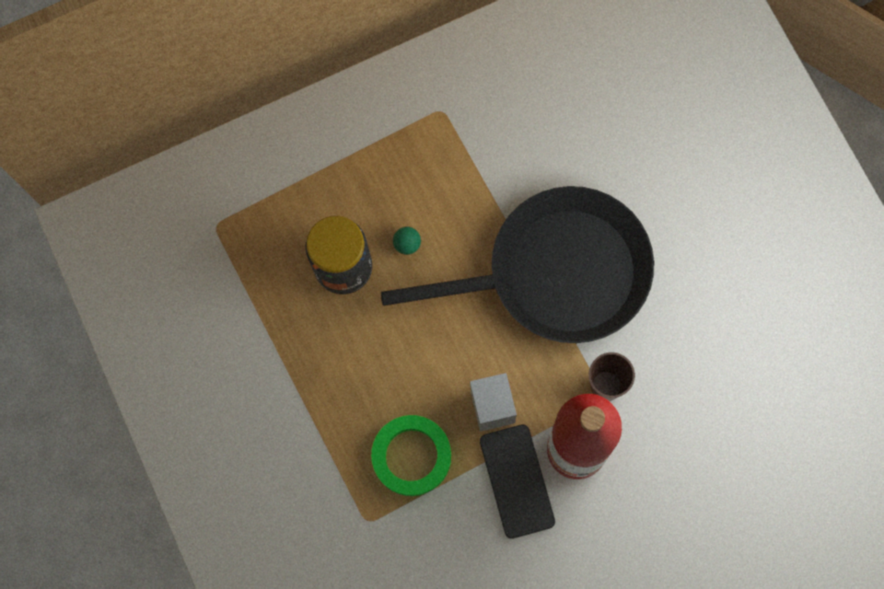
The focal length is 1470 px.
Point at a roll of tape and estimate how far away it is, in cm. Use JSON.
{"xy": [407, 426], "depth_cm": 213.3}
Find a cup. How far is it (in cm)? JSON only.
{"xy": [611, 375], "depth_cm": 216.3}
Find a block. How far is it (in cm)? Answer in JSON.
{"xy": [493, 402], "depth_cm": 207.9}
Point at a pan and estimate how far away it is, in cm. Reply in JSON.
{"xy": [563, 266], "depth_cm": 220.3}
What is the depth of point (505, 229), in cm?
218.4
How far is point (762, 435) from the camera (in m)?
2.143
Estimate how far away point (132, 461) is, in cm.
298.7
